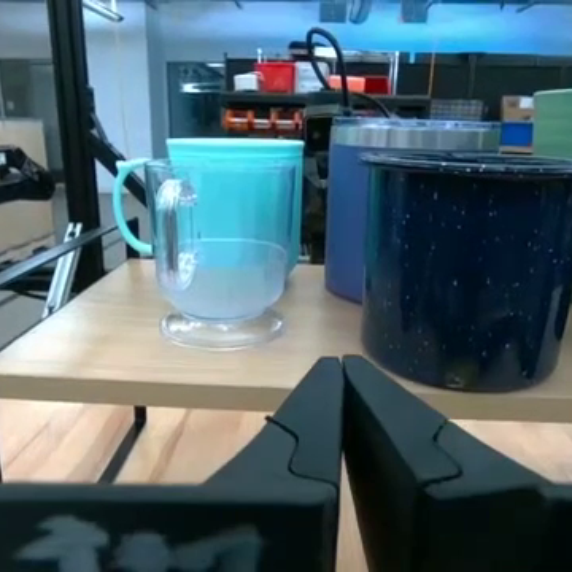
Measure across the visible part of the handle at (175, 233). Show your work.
Real size ≈ 4.5 cm
Endpoints: (174, 180), (177, 289)
Apparent size = √((177 - 174)² + (289 - 180)²) = 109 px
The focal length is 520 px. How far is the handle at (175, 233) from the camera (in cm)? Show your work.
Depth = focal length × real size / apparent size = 520 × 4.5 / 109 = 21.5 cm
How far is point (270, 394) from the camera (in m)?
0.211
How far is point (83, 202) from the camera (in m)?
0.737
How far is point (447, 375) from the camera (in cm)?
20.6
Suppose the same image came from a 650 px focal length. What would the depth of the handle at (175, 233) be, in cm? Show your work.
Depth = focal length × real size / apparent size = 650 × 4.5 / 109 = 26.8 cm
